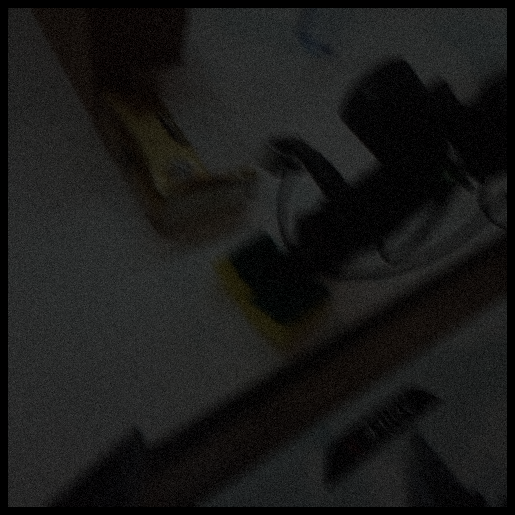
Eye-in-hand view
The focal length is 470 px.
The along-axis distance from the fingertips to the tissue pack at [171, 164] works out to 34.4 cm.
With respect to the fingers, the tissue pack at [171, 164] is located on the left.
